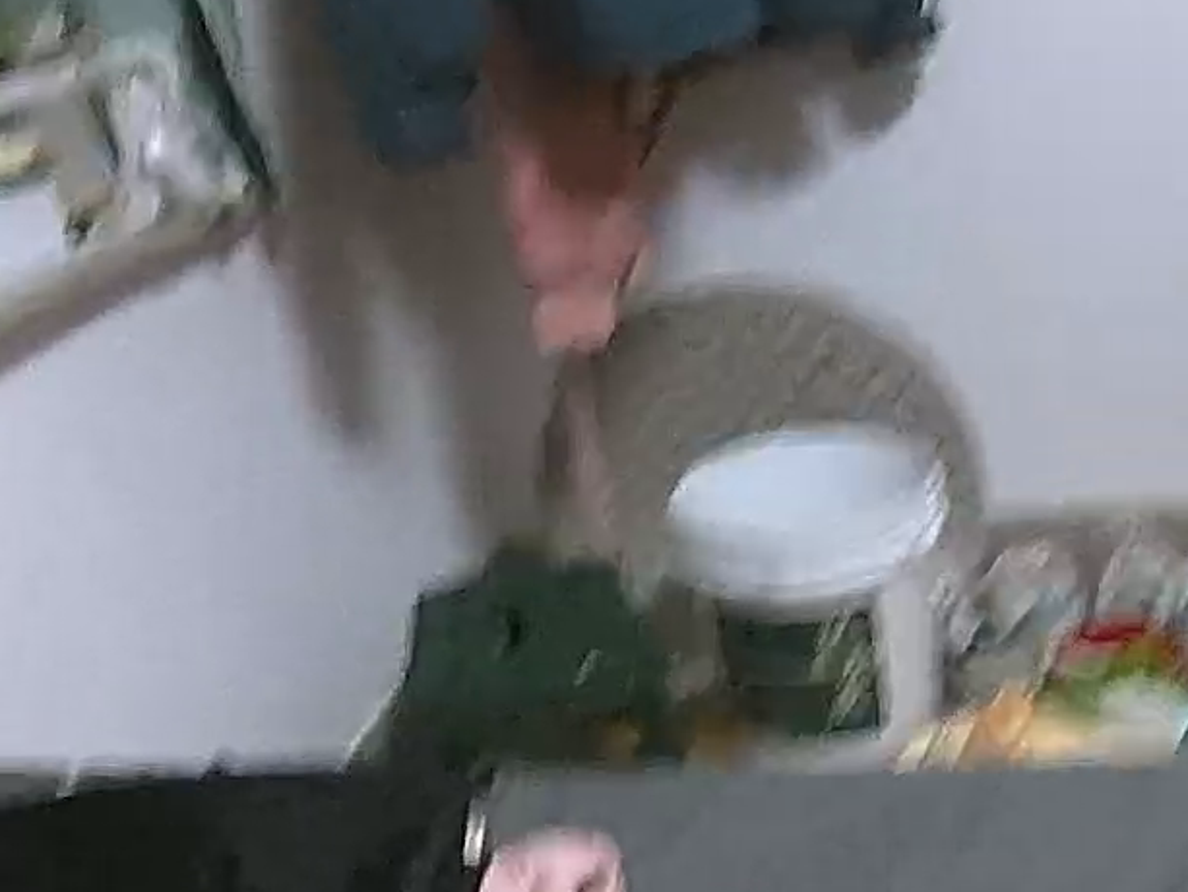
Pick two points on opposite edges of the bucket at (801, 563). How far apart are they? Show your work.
Physical size ≈ 19.8 cm
Edge pixels: (688, 583), (935, 583)
Size in the image = 935 - 688 = 247 px
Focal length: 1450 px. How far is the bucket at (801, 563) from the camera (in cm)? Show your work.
Distance = focal length * physical size / size in the image = 1450 * 19.8 / 247 = 116.2 cm
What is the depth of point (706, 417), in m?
1.414
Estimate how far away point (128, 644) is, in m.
0.912
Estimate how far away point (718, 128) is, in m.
1.353
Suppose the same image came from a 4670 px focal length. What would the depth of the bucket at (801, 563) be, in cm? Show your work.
Distance = focal length * physical size / size in the image = 4670 * 19.8 / 247 = 374.4 cm
